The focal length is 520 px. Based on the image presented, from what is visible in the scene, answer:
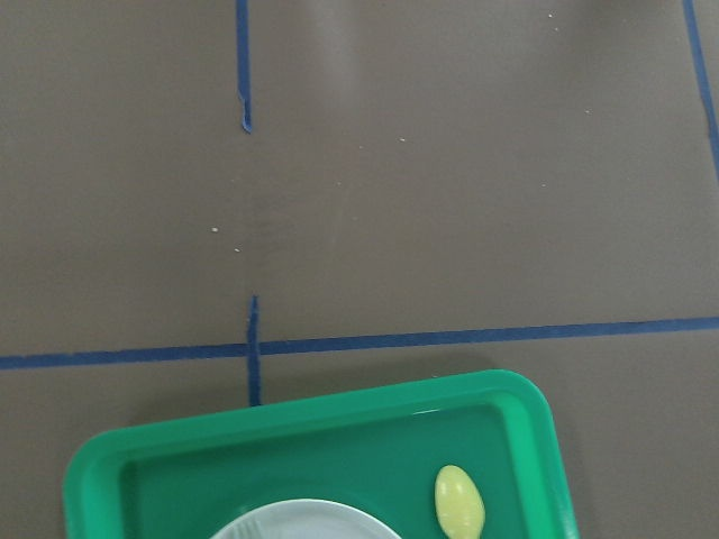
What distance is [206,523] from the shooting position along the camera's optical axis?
14.53 inches

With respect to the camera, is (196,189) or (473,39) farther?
(473,39)

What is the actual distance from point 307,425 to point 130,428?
4.70 inches

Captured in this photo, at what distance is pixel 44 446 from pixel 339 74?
36.4cm

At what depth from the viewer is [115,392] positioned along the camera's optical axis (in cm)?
38.2

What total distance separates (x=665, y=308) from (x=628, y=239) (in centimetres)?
6.2

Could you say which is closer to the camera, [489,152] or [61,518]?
[61,518]

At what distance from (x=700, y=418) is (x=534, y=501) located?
154 millimetres

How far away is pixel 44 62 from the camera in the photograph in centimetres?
42.3

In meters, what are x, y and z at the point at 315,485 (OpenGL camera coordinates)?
(-0.032, -0.155, -0.378)

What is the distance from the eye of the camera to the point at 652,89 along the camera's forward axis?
1.488 feet

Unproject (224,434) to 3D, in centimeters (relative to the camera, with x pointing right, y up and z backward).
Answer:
(-9.1, -11.0, -35.2)

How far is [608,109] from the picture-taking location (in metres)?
0.45

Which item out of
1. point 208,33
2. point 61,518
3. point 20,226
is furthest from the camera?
point 208,33

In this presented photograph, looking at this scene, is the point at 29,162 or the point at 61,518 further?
the point at 29,162

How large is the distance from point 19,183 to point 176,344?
17.8cm

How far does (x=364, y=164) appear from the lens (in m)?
0.42

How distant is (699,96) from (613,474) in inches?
13.05

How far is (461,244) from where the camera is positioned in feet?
1.37

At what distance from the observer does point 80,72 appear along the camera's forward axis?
1.390 feet

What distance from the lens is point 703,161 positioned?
445 millimetres

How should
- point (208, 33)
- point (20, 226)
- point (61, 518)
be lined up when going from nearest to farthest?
point (61, 518)
point (20, 226)
point (208, 33)

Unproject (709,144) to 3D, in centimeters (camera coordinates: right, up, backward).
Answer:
(30.2, 11.0, -44.8)
